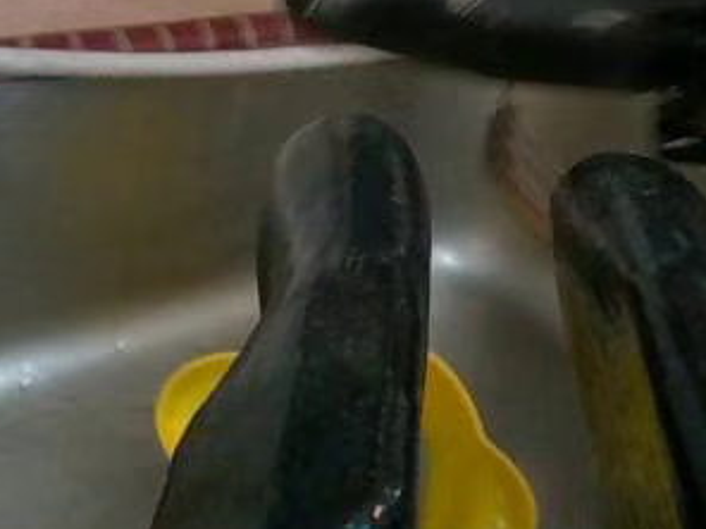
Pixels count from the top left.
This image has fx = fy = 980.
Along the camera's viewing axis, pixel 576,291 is 9.1 cm out.
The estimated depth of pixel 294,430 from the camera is 6.2 cm.
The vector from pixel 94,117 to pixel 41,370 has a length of 11.7 cm.
